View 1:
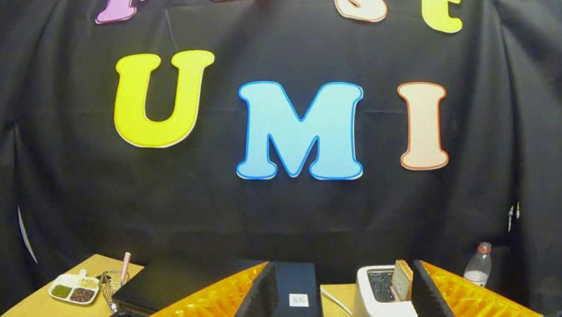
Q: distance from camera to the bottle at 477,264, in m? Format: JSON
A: {"value_m": 0.475}
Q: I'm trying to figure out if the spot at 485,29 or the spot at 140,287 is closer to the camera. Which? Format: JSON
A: {"value": "spot at 140,287"}
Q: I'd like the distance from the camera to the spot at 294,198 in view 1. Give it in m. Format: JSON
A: {"value_m": 0.772}
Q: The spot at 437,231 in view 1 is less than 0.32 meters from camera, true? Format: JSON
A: {"value": false}
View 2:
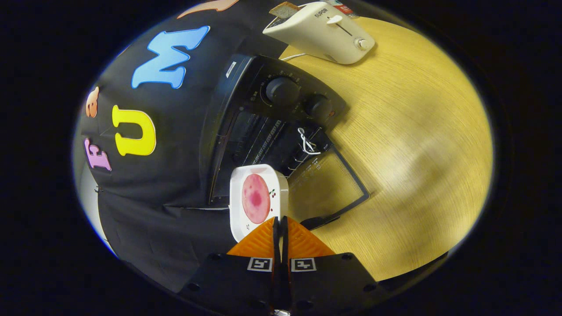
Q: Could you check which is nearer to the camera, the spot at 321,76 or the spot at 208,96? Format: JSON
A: {"value": "spot at 321,76"}
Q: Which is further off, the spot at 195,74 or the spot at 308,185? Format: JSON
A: {"value": "spot at 195,74"}
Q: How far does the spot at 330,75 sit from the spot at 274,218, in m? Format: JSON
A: {"value_m": 0.349}
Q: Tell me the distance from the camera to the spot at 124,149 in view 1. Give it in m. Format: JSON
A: {"value_m": 0.747}
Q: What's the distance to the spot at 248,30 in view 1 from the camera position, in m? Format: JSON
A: {"value_m": 0.770}
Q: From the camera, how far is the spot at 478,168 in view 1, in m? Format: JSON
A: {"value_m": 0.742}
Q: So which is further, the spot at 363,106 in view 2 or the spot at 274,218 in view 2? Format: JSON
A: {"value": "spot at 363,106 in view 2"}
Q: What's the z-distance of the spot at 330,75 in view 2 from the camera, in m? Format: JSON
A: {"value_m": 0.264}
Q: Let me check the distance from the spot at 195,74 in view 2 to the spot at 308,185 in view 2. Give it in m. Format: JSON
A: {"value_m": 0.614}
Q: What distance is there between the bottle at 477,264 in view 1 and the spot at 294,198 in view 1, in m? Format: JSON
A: {"value_m": 0.508}
